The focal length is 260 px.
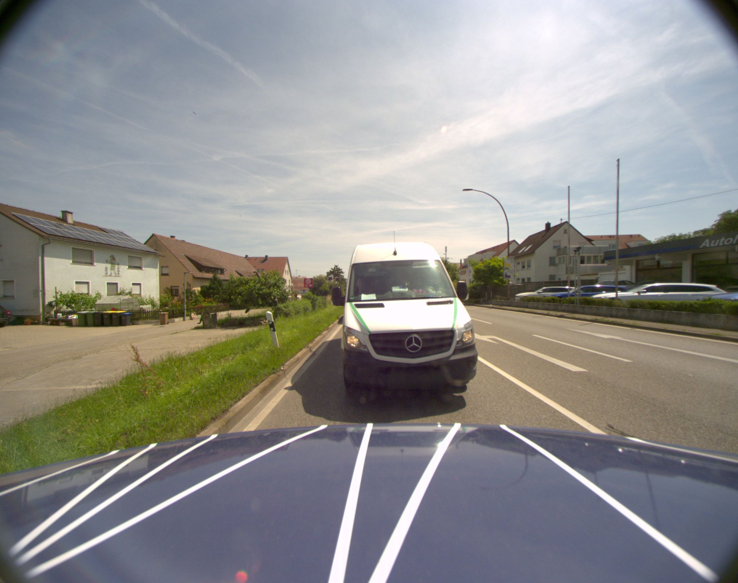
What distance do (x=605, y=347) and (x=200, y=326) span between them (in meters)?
22.0

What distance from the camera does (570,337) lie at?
8344 mm

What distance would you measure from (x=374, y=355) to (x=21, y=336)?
2407 cm

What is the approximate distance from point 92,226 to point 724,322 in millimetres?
44097

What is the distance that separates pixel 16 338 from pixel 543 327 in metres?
27.6

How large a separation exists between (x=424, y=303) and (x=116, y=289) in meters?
32.7

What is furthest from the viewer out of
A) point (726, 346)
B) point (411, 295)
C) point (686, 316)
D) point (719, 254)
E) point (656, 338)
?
point (719, 254)

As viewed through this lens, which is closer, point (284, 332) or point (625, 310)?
point (284, 332)

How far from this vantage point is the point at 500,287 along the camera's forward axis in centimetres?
2503

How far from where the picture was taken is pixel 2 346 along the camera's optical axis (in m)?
12.5

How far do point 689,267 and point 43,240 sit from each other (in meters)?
47.1

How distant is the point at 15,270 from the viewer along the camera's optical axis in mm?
19212

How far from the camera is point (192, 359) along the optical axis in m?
7.49

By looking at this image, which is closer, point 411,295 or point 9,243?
point 411,295

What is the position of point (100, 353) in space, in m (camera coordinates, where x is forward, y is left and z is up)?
(10.59, 11.04, -2.40)

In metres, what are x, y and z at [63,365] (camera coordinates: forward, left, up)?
(8.72, 10.33, -2.40)

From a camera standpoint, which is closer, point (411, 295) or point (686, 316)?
point (411, 295)

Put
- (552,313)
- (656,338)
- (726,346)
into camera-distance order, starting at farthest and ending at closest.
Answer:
(552,313), (656,338), (726,346)

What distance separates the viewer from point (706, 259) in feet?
58.3

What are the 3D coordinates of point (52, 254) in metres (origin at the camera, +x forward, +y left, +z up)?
(19.88, 24.36, 3.07)

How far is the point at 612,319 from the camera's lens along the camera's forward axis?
1145 cm

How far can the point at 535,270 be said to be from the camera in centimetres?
4110

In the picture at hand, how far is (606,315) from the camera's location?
11.7 metres
